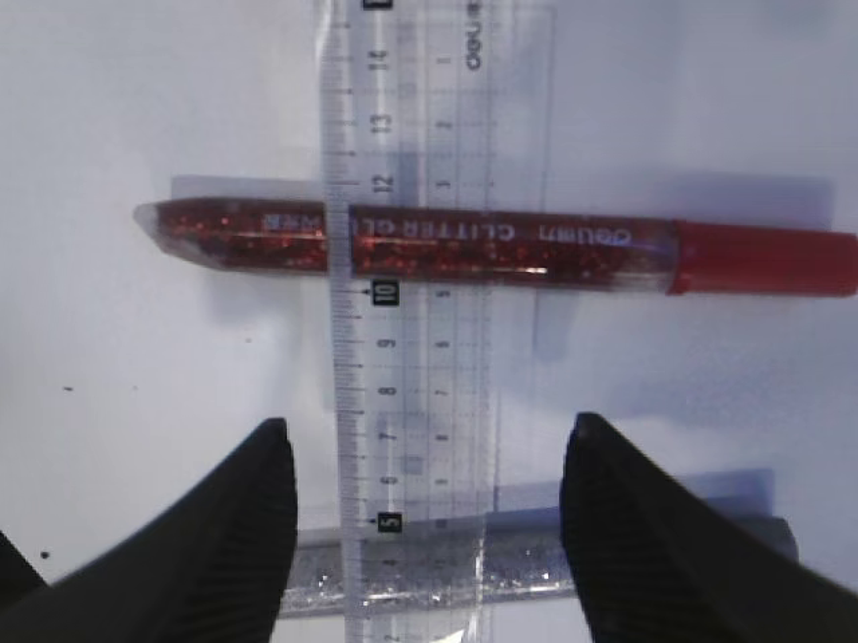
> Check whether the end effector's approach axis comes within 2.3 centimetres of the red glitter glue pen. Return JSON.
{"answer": false}
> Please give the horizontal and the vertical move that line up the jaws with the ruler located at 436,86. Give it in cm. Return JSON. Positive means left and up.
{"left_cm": -0.3, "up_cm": 5.8}
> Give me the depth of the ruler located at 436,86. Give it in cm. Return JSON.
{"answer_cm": 12.3}
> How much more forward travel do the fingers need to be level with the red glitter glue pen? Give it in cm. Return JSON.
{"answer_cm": 1.9}
